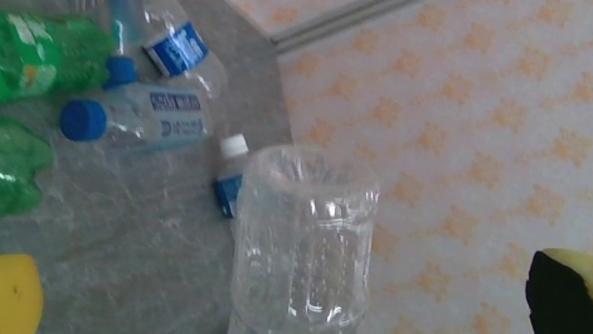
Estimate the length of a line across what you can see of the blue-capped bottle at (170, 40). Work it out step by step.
True span ≈ 5.6 cm
Edges: (149, 56), (192, 25)
Span in the image = √((192 − 149)² + (56 − 25)²) = 53 px
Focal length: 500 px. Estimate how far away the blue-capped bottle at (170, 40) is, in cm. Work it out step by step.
Depth = focal length × true span ÷ span in the image = 500 × 5.6 ÷ 53 = 52.8 cm
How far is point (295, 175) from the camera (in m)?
0.205
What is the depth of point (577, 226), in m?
0.689
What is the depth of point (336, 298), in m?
0.196
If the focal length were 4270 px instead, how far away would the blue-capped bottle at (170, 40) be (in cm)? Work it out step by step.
Depth = focal length × true span ÷ span in the image = 4270 × 5.6 ÷ 53 = 451.2 cm
